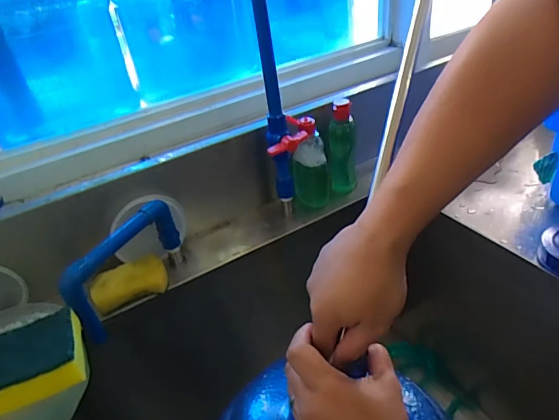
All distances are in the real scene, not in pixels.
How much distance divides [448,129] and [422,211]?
6.2cm

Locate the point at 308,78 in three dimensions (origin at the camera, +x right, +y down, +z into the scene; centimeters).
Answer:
(5.4, -24.5, 79.7)

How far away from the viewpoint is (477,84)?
291 millimetres

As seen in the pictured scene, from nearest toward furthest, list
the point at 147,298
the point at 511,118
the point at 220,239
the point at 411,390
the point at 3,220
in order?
the point at 511,118, the point at 411,390, the point at 3,220, the point at 147,298, the point at 220,239

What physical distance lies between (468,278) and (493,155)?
52.8 cm

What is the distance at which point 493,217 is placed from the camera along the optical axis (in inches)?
26.25

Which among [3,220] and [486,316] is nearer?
[3,220]

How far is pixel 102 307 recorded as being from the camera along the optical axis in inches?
22.84

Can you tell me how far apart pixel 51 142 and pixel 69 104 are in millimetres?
262

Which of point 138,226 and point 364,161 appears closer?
point 138,226

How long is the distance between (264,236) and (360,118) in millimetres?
290

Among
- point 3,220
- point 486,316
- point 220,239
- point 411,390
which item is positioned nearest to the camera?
point 411,390

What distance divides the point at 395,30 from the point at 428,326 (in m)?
0.615

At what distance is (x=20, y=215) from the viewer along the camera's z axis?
54.4cm

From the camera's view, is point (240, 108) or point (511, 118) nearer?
point (511, 118)

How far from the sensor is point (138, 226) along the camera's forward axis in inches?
22.14

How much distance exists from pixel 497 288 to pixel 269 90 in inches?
19.95

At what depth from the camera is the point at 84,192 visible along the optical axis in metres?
0.571

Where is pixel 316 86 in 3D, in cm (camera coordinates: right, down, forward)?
(7.2, -23.5, 81.5)

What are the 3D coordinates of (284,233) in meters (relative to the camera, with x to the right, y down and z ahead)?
(0.008, 0.037, 0.694)

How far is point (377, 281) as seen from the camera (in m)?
0.327

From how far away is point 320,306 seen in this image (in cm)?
34.7

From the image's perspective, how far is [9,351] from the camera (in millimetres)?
429
